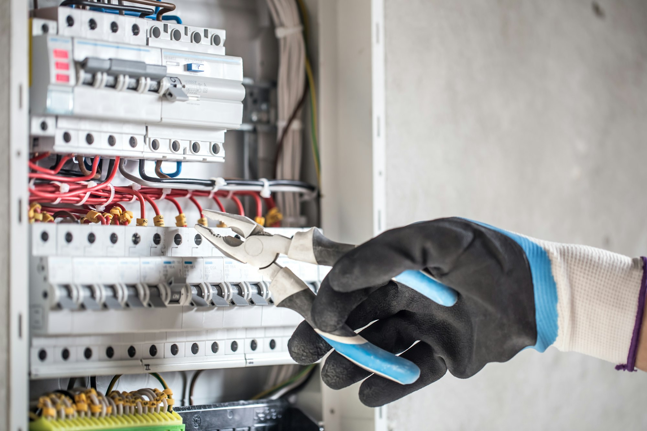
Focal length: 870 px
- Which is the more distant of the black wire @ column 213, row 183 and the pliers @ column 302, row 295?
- The black wire
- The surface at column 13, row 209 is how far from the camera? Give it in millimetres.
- 584 mm
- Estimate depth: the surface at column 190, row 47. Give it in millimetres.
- 648 mm
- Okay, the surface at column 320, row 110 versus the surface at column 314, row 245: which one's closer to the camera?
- The surface at column 314, row 245
